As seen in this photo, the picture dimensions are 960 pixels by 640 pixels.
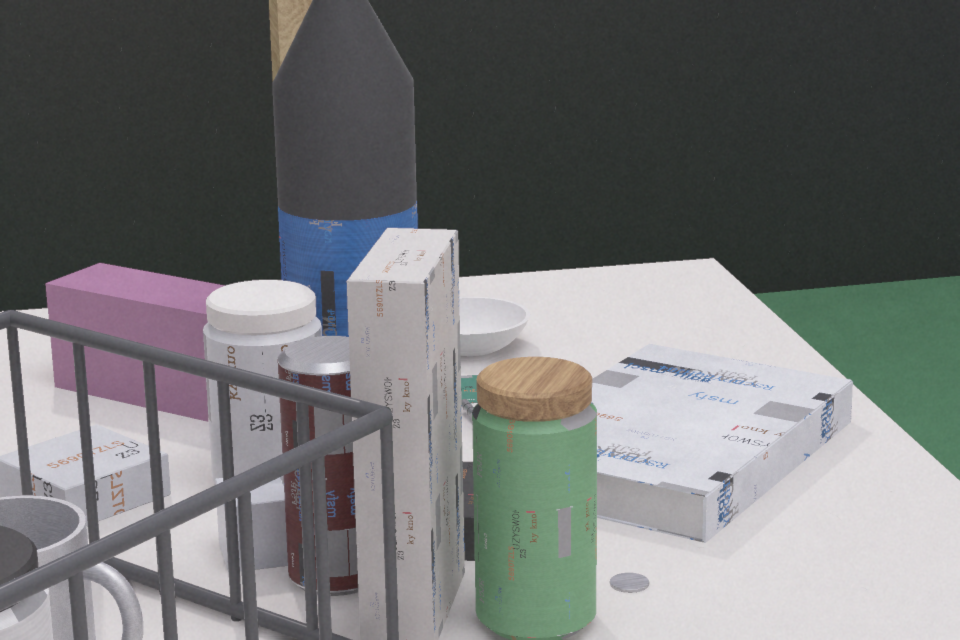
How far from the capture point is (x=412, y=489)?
1.005m

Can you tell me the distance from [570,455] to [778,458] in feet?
0.858

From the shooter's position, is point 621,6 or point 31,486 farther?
point 621,6

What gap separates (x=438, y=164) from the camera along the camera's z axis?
384.1cm

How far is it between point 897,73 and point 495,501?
3.147 metres

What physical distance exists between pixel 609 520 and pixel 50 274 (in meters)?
2.703

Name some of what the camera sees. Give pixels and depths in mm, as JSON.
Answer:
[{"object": "box", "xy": [425, 426], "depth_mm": 993}]

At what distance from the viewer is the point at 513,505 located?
1.012 m

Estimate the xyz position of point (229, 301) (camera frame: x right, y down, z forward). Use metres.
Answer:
(-0.149, -0.011, 1.198)

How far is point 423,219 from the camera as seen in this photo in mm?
3867

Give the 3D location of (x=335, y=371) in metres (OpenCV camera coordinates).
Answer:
(-0.075, 0.027, 1.052)

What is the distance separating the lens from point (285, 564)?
1131 mm

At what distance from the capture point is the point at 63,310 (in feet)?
4.559

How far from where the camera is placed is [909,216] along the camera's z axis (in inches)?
161.51

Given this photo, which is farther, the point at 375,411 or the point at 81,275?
the point at 81,275

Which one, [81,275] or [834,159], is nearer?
[81,275]

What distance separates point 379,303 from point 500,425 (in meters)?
0.089

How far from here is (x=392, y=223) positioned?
1252 millimetres
